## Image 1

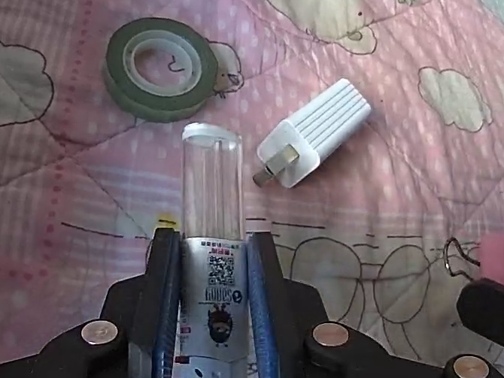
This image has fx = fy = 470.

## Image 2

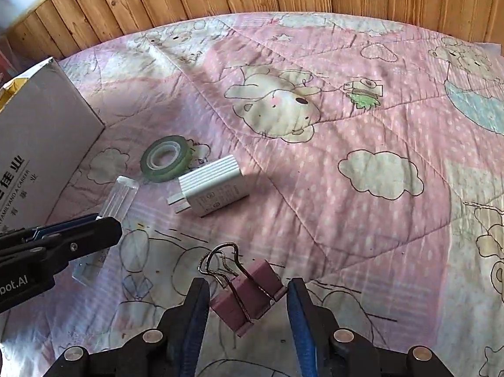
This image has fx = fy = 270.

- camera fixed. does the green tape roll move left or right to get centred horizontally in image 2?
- Right
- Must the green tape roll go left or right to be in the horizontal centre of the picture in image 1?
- Right
